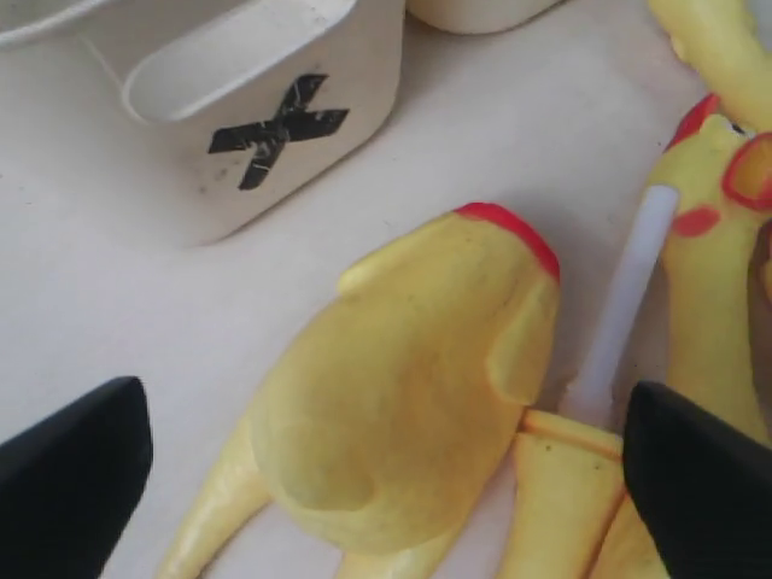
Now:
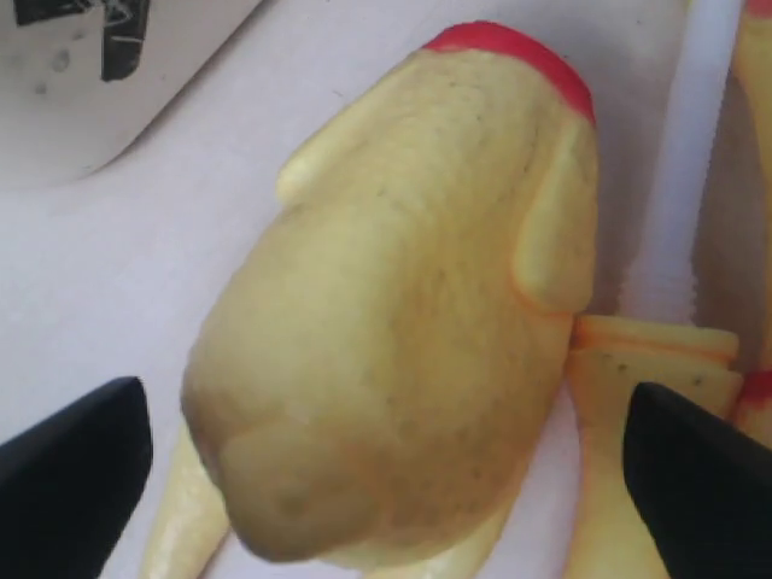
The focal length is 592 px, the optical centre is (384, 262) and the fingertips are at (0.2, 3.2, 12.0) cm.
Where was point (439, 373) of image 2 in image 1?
[423, 418]
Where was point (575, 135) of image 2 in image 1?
[543, 288]
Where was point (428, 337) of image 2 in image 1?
[421, 394]
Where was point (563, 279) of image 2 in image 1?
[519, 380]
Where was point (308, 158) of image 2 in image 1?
[364, 267]
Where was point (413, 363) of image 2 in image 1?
[408, 407]
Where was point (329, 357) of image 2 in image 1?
[359, 391]
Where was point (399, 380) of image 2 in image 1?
[399, 414]
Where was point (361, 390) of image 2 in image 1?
[373, 414]
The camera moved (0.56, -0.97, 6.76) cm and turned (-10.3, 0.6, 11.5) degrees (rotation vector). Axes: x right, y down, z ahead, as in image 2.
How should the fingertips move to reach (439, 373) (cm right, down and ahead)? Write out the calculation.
Same point in image 1: (423, 418)
Lens distortion: small
Without the rotation = (423, 418) rotated by (10.3, -0.6, -11.5) degrees = (435, 299)
Disparity in y = 299 - 373 = -74 px
Pixels from centre = 299 - 262 = 37 px
Depth = (focal length × move down - pixels from centre × move ahead) / disparity = (592 × (-0.97) - 37 × 6.76) / (-74) = (-574.24 - 250.12) / (-74) = -824.36 / (-74) = 11.1 cm
Right of the camera = (x - centre x) × depth / focal length = (439 - 384) × 11.1 / 592 = 1.0 cm
Down from the camera = (y - centre y) × depth / focal length = (373 - 262) × 11.1 / 592 = 2.1 cm
From the fingertips = (right, down, depth) - fingertips = (1.0, 2.1, 11.1) - (0.2, 3.2, 12.0) = (0.8, -1.1, -0.9) cm
Would the fingertips close on that exact spot? maybe
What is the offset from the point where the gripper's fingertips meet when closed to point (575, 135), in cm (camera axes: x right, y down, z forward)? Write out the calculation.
Same point in image 1: (543, 288)
Lens distortion: small
Without the rotation = (543, 288) rotated by (10.3, -0.6, -11.5) degrees = (530, 150)
Disparity in x = 530 - 575 = -45 px
Pixels from centre = 530 - 384 = 146 px
Depth = (focal length × move right - pixels from centre × move ahead) / disparity = (592 × 0.56 - 146 × 6.76) / (-45) = (331.52 - 986.96) / (-45) = -655.44 / (-45) = 14.6 cm
Right of the camera = (x - centre x) × depth / focal length = (575 - 384) × 14.6 / 592 = 4.7 cm
Down from the camera = (y - centre y) × depth / focal length = (135 - 262) × 14.6 / 592 = -3.1 cm
From the fingertips = (right, down, depth) - fingertips = (4.7, -3.1, 14.6) - (0.2, 3.2, 12.0) = (4.5, -6.3, 2.6) cm
Would the fingertips close on that exact spot? no
